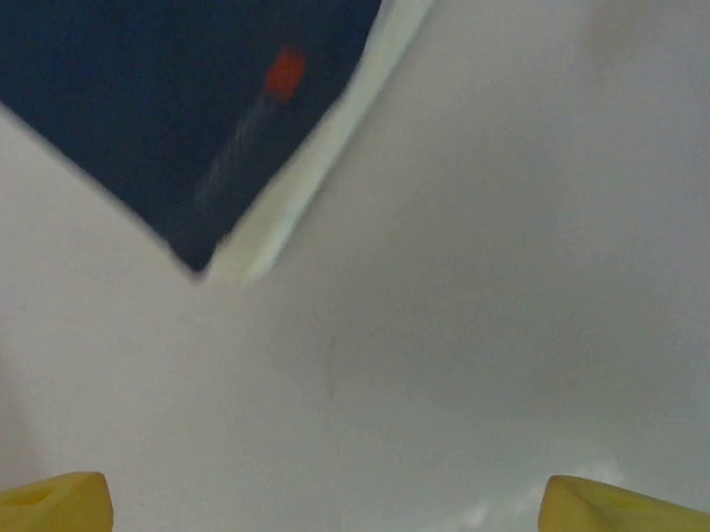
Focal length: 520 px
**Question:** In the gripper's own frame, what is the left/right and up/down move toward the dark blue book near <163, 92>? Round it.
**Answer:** Go 3 cm left and 7 cm up.

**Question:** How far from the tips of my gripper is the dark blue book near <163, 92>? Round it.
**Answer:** 8 cm from the fingertips.

